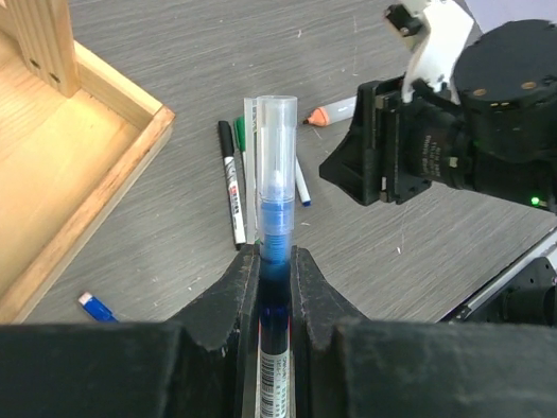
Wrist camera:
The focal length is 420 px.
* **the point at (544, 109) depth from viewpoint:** 20.4 centimeters.
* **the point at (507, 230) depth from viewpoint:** 57.5 centimeters.
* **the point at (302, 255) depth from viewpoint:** 13.2 centimeters.
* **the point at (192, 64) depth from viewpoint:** 46.2 centimeters.
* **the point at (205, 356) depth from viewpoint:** 4.4 centimeters.
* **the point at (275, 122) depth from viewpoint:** 11.5 centimeters.
